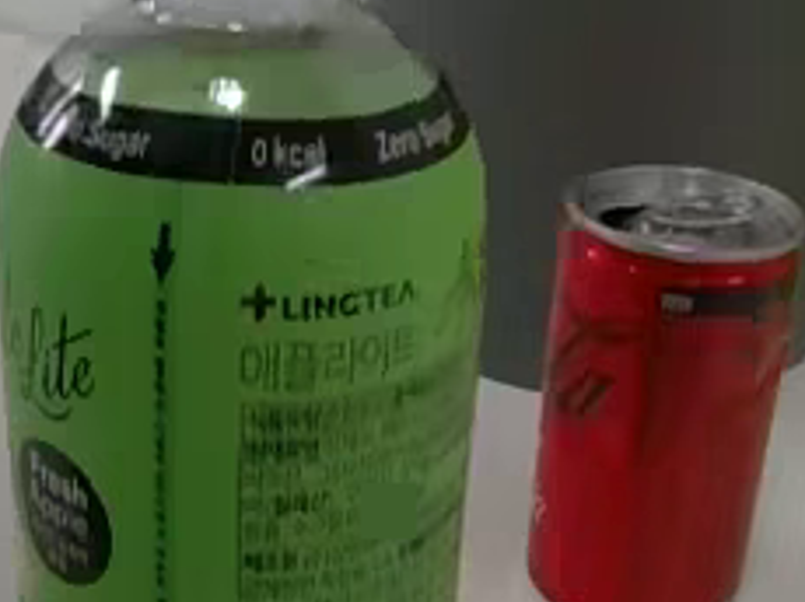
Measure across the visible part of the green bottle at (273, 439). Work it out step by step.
Real size ≈ 5.9 cm
Edge pixels: (8, 439), (470, 439)
Size in pixels = 470 - 8 = 462 px
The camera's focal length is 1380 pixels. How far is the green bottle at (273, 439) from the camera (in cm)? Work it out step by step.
Distance = focal length · real size / size in pixels = 1380 · 5.9 / 462 = 17.6 cm
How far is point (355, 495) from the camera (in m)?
0.164
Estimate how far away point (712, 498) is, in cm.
30.8
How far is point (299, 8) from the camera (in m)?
0.157
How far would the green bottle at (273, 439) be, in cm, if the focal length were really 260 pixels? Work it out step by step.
Distance = focal length · real size / size in pixels = 260 · 5.9 / 462 = 3.3 cm
